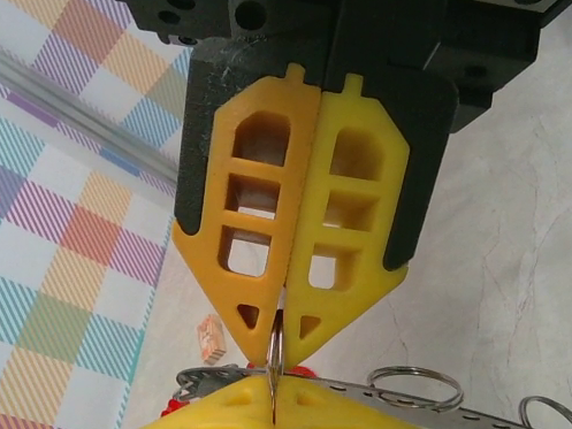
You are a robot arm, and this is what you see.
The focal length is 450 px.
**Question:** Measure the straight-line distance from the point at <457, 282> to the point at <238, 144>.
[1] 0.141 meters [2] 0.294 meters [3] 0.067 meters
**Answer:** [2]

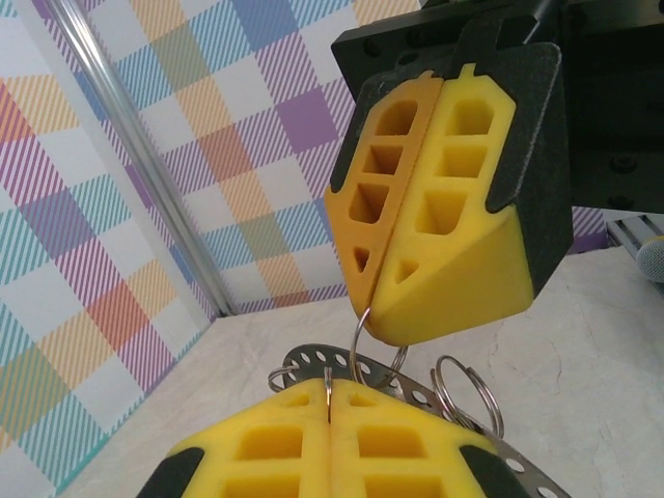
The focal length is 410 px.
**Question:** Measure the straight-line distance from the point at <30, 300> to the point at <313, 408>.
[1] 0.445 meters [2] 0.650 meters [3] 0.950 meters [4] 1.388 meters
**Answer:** [2]

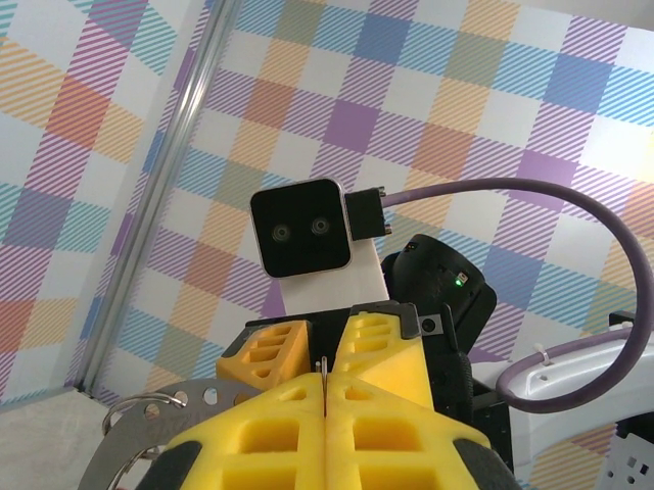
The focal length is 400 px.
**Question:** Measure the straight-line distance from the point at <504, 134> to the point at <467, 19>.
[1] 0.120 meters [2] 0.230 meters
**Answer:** [2]

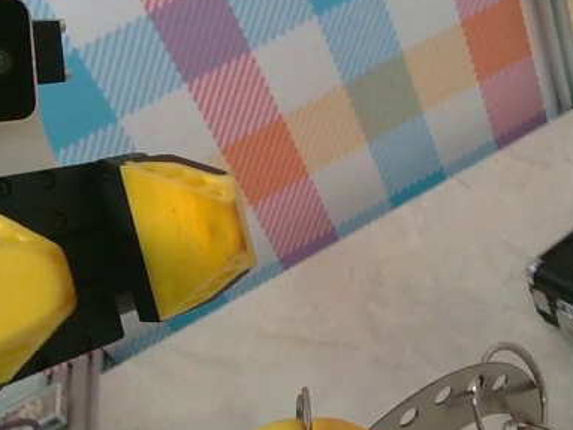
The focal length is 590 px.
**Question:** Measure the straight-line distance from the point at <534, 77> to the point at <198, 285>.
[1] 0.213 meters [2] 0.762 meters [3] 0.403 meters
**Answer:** [2]

